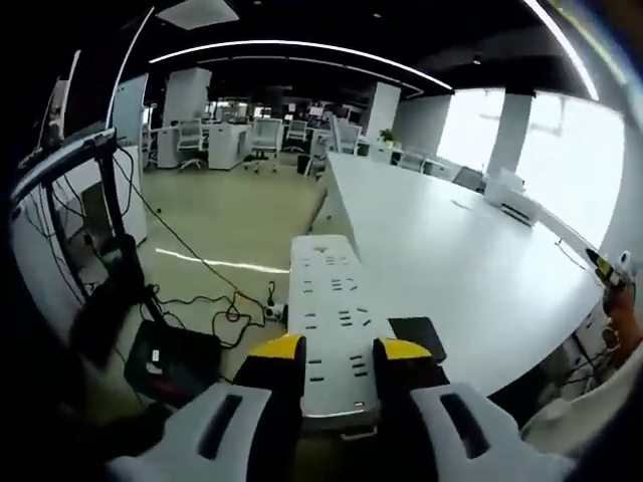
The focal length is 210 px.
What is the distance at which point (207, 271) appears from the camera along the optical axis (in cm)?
114.9

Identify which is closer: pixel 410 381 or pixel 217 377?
pixel 410 381

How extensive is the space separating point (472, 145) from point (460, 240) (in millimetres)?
4032

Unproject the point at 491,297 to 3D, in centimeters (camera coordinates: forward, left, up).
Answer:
(22.8, -21.8, -8.0)

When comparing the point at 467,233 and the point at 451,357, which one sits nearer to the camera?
the point at 451,357

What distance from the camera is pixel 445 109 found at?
3.823 meters

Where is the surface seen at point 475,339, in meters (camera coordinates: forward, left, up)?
(0.161, -0.141, -0.101)

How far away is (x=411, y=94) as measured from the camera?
505.8cm

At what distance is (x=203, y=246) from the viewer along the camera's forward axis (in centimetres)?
133.7

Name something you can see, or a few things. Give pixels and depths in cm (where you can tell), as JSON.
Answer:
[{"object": "screen", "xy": [94, 85]}, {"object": "black box", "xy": [171, 362]}, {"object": "white table", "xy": [462, 261], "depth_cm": 30.1}, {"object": "long white power strip", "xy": [333, 311], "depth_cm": 13.1}]

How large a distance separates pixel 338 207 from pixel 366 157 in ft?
9.731

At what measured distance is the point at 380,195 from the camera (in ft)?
1.688

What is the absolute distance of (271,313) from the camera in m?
1.013

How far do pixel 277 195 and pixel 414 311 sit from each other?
2.471 metres

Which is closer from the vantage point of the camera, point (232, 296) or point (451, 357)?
point (451, 357)

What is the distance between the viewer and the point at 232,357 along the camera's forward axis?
0.746m

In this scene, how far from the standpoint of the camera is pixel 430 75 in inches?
126.84

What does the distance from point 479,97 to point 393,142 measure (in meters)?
2.175
